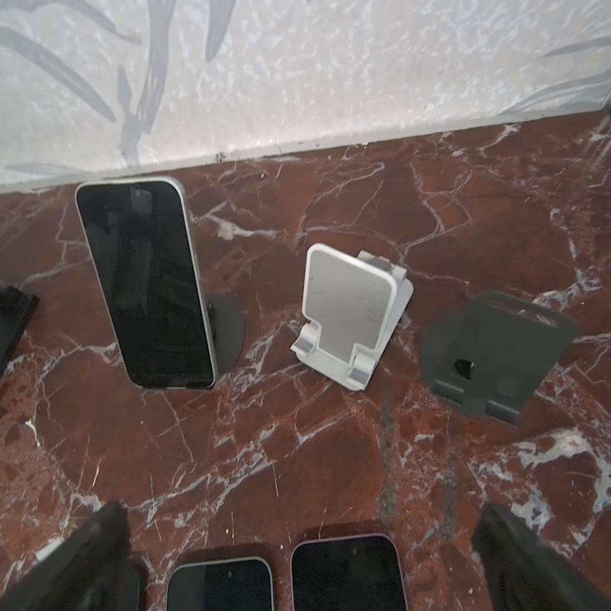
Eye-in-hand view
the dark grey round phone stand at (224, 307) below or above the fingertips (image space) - above
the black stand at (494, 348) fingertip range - 19 centimetres
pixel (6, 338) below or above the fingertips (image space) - above
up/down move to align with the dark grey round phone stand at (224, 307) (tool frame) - down by 7 centimetres
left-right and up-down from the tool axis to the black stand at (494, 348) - right by 13 centimetres; down by 4 centimetres
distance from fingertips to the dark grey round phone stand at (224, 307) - 27 centimetres
